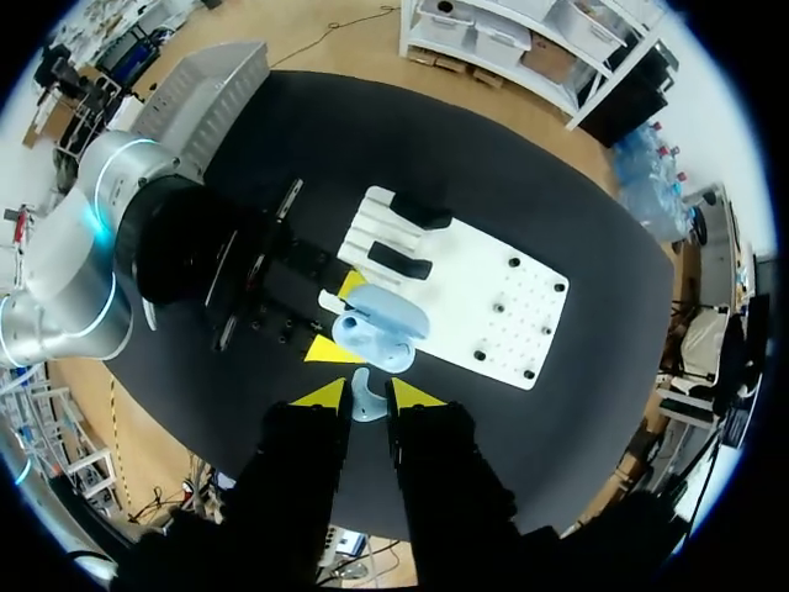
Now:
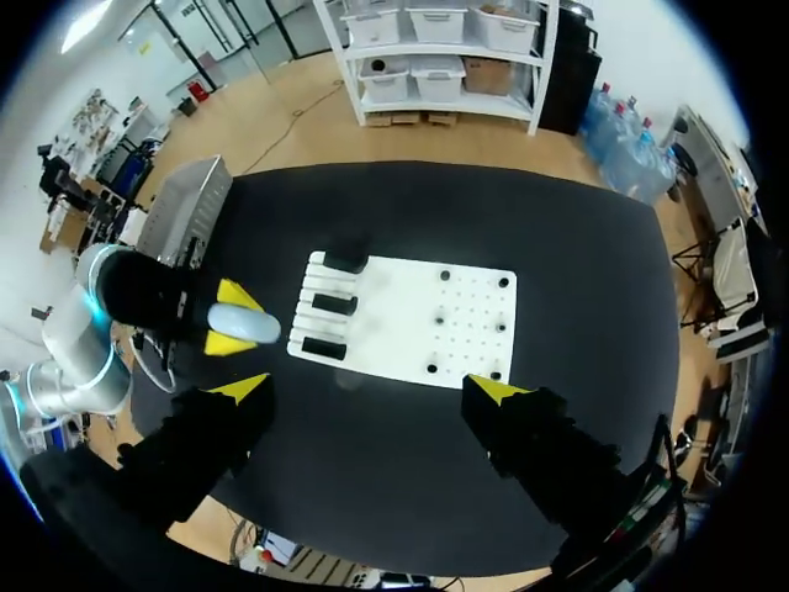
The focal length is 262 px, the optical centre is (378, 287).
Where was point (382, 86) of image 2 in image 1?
[439, 27]
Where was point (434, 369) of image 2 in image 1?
[483, 356]
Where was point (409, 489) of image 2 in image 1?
hidden
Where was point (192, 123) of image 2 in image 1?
[213, 16]
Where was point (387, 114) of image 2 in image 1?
[433, 54]
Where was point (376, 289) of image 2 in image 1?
[442, 253]
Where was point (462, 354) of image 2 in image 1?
[508, 347]
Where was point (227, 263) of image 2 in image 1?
[248, 169]
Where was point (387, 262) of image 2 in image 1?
[464, 228]
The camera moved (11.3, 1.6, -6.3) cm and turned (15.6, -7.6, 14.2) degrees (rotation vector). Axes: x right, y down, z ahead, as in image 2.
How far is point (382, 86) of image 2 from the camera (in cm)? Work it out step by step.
Same point in image 1: (439, 27)
Lens distortion: too large to triangulate
Depth ≈ 120.4 cm
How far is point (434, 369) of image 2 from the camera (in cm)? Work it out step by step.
Same point in image 1: (483, 356)
Lens distortion: too large to triangulate
Depth ≈ 29.5 cm
